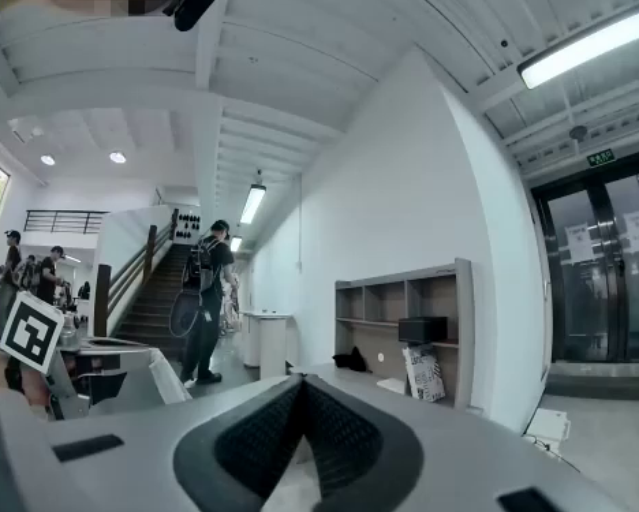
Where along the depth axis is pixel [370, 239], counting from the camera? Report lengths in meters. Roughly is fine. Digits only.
1.4
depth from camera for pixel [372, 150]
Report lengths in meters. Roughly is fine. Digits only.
1.5
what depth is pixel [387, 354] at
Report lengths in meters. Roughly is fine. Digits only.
1.1
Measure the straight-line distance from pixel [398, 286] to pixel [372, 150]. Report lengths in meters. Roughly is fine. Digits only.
1.0
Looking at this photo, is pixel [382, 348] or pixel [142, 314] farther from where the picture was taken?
pixel [142, 314]
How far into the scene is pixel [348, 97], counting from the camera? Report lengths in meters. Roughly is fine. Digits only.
1.7
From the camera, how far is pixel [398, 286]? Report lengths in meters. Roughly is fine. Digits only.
1.1
